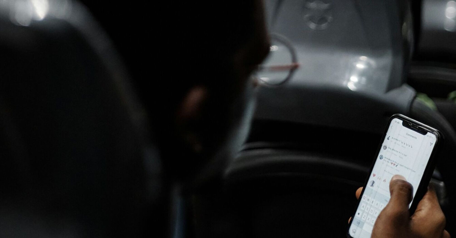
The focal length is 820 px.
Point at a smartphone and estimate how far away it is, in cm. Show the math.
Location: (391, 161)
Opposite edges: (354, 237), (425, 125)
Size in the image = √((425 − 354)² + (237 − 125)²) = 133 px
Physical size ≈ 13.3 cm
Distance from the camera = focal length × physical size / size in the image = 820 × 13.3 / 133 = 82.0 cm
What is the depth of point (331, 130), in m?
1.026
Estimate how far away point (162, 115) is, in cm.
77.6
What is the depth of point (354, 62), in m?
1.036
